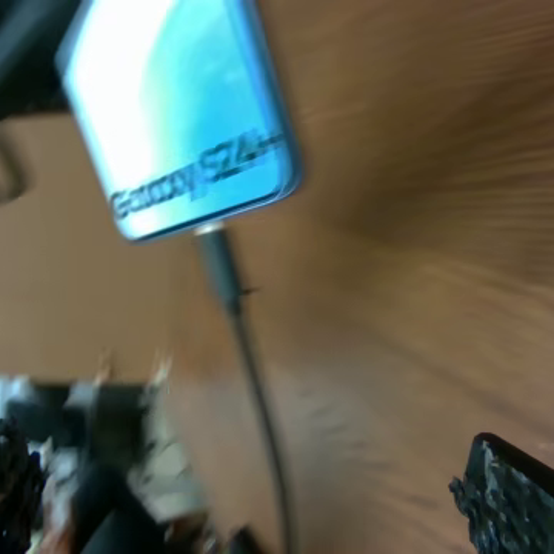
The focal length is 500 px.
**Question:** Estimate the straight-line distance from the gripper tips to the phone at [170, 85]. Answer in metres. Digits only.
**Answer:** 0.093

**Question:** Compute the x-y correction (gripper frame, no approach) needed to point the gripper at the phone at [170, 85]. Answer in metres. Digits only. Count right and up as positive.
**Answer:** (-0.024, 0.062)

